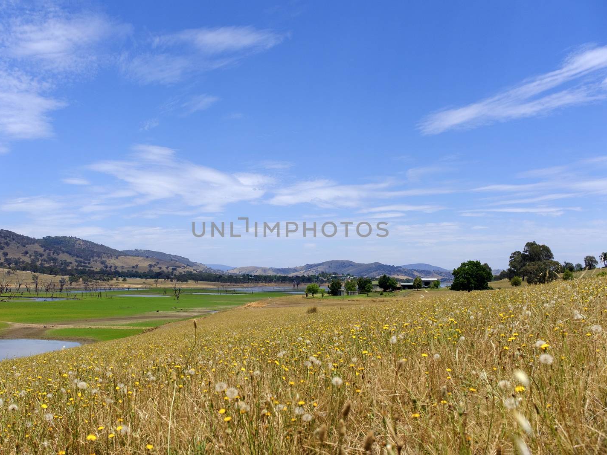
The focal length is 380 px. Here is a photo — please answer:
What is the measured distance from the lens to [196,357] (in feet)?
26.5

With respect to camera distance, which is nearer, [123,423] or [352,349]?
[123,423]

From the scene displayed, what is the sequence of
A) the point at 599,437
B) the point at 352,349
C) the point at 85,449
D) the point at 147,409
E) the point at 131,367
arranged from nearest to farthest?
the point at 599,437
the point at 85,449
the point at 147,409
the point at 352,349
the point at 131,367

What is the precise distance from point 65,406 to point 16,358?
2860 cm

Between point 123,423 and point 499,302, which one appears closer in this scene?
point 123,423

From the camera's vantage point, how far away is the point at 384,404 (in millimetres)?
3950

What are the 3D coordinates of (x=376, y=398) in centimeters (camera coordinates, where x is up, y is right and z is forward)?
(-181, 77, 403)

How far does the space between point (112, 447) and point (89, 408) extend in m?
1.19

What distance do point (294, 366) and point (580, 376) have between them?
3543 millimetres

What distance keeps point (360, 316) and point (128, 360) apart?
7720 mm

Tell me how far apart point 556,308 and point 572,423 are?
5.15 metres

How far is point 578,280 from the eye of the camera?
11.1 metres

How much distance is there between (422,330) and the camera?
7.32 m

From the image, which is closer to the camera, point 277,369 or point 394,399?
point 394,399

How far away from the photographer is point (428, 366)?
5.05 meters

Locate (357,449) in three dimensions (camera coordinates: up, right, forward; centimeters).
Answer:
(-179, 43, 307)

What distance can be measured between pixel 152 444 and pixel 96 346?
100ft

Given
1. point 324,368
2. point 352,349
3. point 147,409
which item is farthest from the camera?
point 352,349

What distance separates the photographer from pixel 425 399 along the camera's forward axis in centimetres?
371

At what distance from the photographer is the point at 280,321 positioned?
82.1 ft

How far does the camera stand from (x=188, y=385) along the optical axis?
17.5 ft

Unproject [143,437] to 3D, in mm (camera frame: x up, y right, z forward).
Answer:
(-2043, -1546, 3621)

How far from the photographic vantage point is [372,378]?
184 inches
